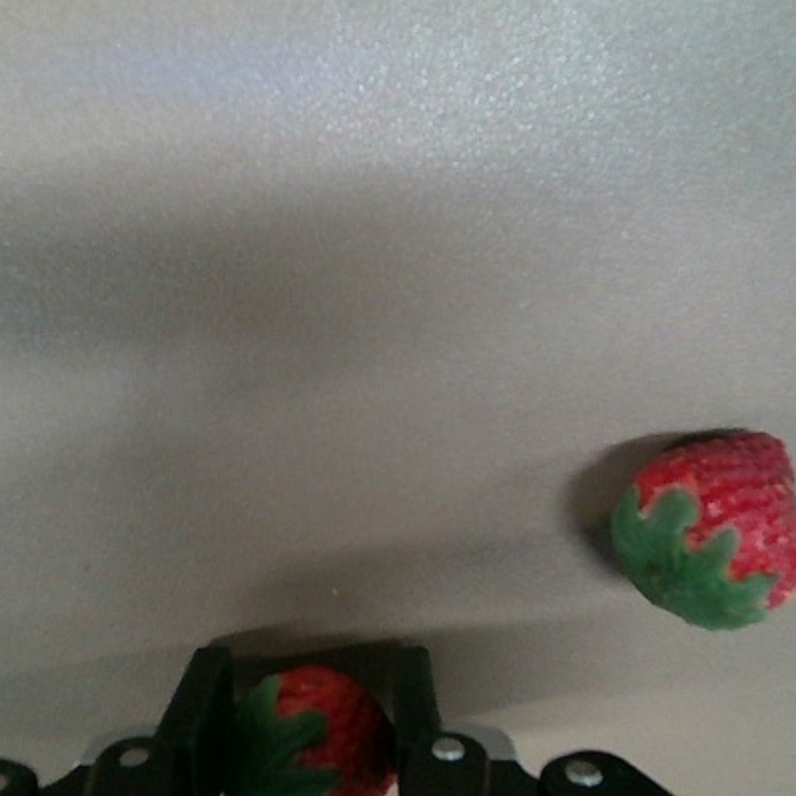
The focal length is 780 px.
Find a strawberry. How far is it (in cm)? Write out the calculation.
Pixel: (709, 531)
Opposite edges: (687, 439), (731, 628)
Span in pixels = √((731 − 687)² + (628 − 439)²) = 194 px
Actual span ≈ 3.2 cm
Distance = focal length × actual span / span in pixels = 780 × 3.2 / 194 = 12.9 cm
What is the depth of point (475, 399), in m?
0.140
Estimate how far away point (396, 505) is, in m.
0.146
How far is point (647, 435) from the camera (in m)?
0.143
